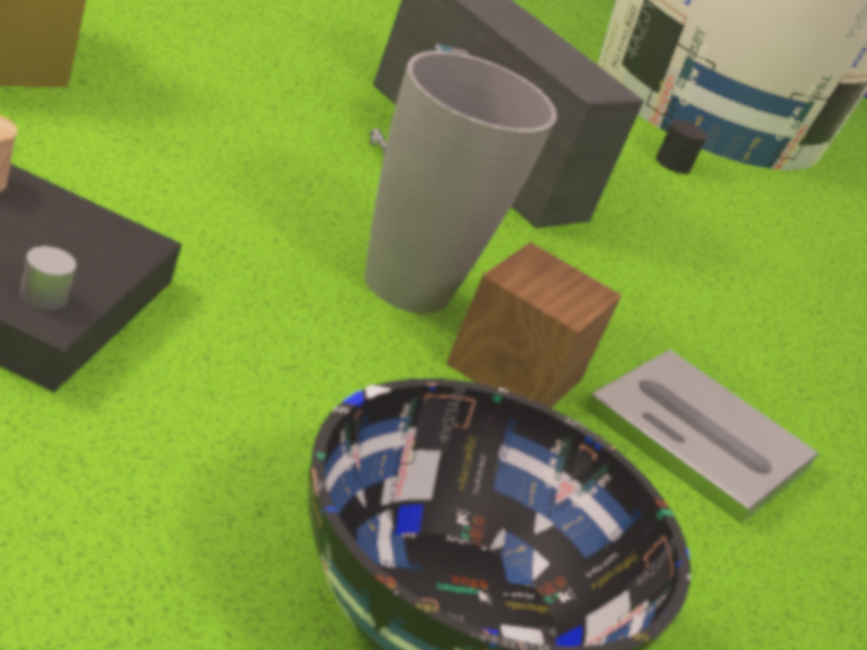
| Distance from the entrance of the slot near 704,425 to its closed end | 0.4 cm |
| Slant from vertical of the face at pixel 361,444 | 22° |
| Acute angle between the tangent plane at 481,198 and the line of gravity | 6° |
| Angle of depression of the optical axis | 31° |
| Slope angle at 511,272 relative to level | 0° |
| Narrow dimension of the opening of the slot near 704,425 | 1.4 cm |
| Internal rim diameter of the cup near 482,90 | 5.6 cm |
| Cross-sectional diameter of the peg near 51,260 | 1.6 cm |
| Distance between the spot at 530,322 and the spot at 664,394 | 8.1 cm |
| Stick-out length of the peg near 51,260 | 1.4 cm |
